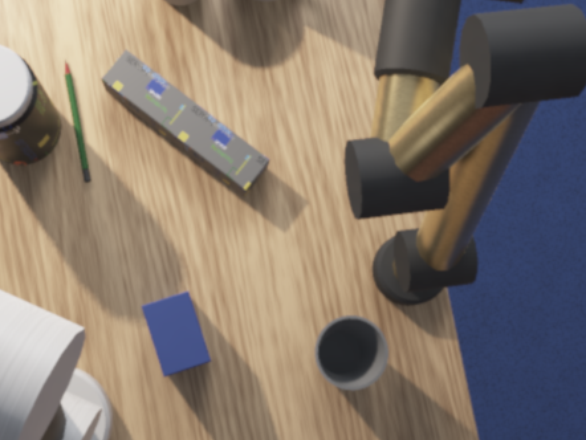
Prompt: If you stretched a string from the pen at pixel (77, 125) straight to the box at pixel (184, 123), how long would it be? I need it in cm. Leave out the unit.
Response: 12.2

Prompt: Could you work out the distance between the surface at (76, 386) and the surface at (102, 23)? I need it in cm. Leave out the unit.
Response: 40.1

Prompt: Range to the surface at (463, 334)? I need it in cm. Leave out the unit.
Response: 182.6

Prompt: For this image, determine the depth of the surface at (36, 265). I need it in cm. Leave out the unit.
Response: 91.5

